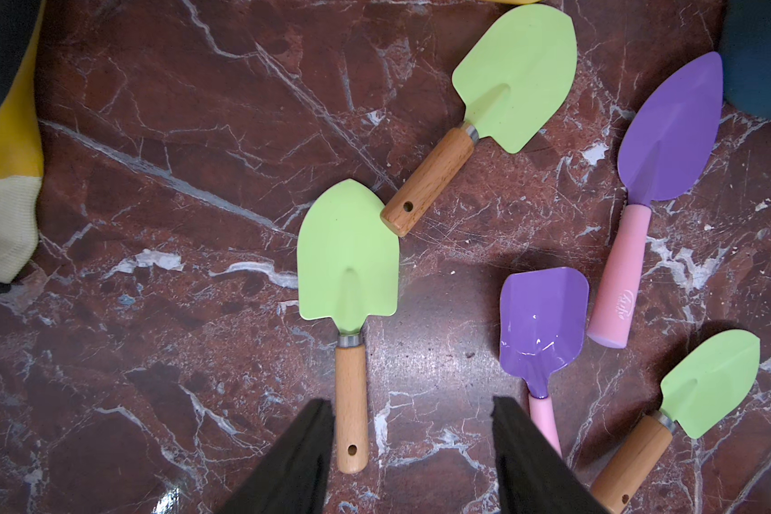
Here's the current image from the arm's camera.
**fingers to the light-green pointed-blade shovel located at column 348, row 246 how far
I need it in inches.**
My estimate: 5.7 in.

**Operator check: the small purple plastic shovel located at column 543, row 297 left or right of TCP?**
Right, as far as I can tell.

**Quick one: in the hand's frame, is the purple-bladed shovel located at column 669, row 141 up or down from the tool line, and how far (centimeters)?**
In the tool frame, the vertical correction needed to align with the purple-bladed shovel located at column 669, row 141 is 4.8 cm up.

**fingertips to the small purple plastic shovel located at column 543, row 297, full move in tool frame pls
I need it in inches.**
Move the gripper 3.9 in to the right, 1.9 in down and 4.9 in forward.

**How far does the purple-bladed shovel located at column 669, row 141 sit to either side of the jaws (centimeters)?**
It's 20.1 cm to the right.

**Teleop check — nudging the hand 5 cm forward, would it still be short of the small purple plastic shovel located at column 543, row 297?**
yes

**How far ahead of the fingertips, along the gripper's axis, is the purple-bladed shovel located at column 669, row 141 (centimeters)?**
18.1 cm forward.

